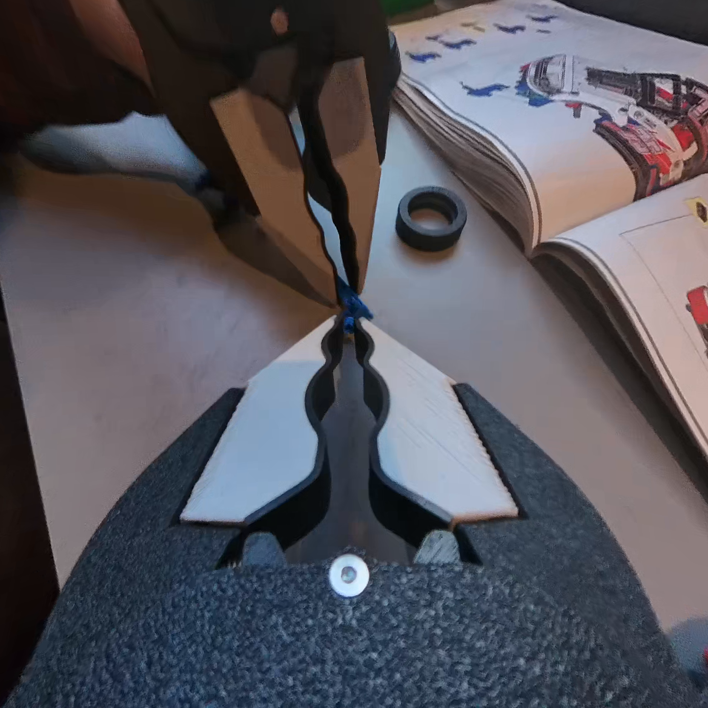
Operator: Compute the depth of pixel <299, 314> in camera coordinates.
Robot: I'd estimate 196 mm.
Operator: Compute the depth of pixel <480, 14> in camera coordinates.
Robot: I'd estimate 310 mm.
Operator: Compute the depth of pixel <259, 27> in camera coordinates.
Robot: I'd estimate 116 mm.
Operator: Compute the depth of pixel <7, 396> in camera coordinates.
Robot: I'd estimate 217 mm.
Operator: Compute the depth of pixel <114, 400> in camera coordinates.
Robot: I'd estimate 172 mm.
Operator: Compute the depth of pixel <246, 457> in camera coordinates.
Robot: I'd estimate 75 mm.
